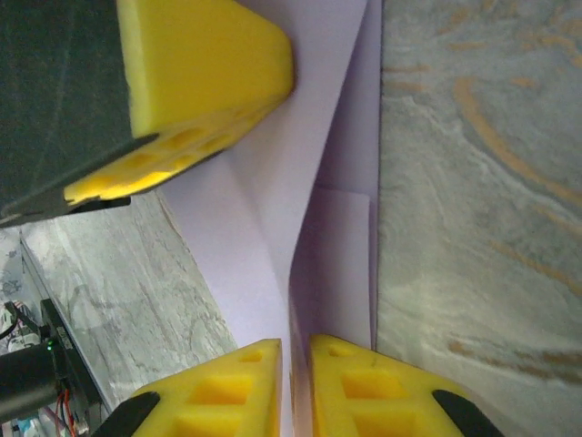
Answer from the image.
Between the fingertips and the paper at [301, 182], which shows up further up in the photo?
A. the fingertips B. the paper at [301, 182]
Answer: B
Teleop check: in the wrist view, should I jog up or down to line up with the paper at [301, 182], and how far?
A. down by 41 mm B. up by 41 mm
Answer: B
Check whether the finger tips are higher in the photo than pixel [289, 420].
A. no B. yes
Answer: B
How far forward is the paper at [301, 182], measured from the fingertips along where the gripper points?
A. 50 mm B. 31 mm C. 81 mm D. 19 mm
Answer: D
